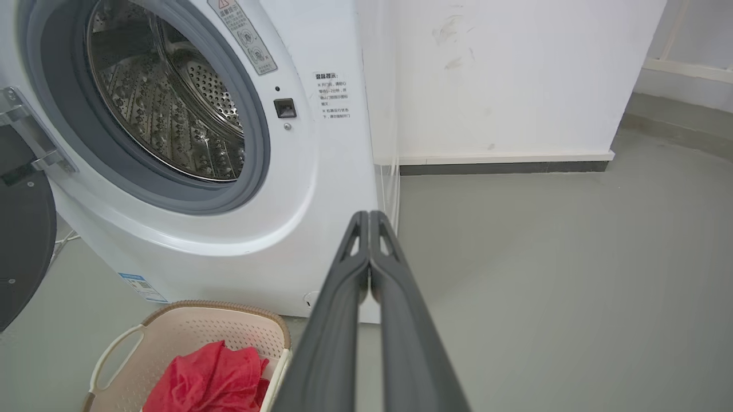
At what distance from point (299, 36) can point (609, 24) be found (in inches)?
32.80

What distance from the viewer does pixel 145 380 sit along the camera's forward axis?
49.7 centimetres

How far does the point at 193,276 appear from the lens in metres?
0.57

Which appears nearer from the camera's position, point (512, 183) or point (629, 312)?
point (629, 312)

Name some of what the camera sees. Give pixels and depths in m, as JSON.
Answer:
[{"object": "basket", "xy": [188, 325], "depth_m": 0.556}]

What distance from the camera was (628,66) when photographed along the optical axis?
716 millimetres

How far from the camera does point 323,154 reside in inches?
13.35

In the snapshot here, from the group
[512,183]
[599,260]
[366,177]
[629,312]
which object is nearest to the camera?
[366,177]

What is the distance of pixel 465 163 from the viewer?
0.97 metres

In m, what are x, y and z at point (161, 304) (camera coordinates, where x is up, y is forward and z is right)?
(-0.262, 0.710, -0.517)

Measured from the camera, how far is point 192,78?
722 millimetres

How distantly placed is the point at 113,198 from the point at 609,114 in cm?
122.3

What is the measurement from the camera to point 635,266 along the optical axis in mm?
634

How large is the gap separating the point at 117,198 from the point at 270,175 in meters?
0.31

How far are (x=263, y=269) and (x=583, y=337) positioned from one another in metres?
0.63

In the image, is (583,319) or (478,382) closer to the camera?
(478,382)

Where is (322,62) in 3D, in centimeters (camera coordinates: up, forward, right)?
(13.6, 27.4, -4.0)

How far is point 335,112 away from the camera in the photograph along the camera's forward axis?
30.3 cm
